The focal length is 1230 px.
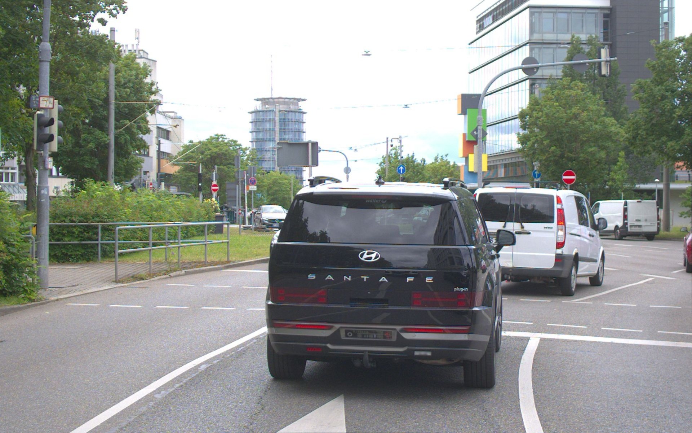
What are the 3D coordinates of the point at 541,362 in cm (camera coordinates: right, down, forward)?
(199, 150, 1247)

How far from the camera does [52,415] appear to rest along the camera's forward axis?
9.02m

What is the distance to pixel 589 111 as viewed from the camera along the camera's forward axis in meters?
73.9

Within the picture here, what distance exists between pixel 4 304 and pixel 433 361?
966cm

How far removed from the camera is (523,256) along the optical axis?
2105cm

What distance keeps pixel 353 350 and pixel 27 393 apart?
2782 millimetres

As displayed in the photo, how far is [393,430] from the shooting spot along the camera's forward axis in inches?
332

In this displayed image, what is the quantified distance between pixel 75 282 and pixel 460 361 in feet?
47.1

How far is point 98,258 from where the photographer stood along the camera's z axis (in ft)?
95.1

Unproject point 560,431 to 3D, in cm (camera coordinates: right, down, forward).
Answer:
(151, 151, 859)

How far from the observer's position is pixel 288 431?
27.1ft

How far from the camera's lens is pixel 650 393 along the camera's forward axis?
10.7 m

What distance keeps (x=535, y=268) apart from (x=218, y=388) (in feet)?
38.3

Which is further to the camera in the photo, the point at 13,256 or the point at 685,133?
the point at 685,133

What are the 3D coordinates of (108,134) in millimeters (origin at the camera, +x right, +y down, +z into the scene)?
(-12459, -4064, 65371)

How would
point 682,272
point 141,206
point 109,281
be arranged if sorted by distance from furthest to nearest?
1. point 141,206
2. point 682,272
3. point 109,281

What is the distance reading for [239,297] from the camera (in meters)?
19.6

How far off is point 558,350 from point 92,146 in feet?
180

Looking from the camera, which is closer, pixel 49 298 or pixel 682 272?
pixel 49 298

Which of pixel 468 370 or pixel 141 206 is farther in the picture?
pixel 141 206

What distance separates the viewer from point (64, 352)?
12.7 m

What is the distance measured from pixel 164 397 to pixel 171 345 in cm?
380

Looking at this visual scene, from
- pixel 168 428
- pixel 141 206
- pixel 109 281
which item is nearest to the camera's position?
pixel 168 428
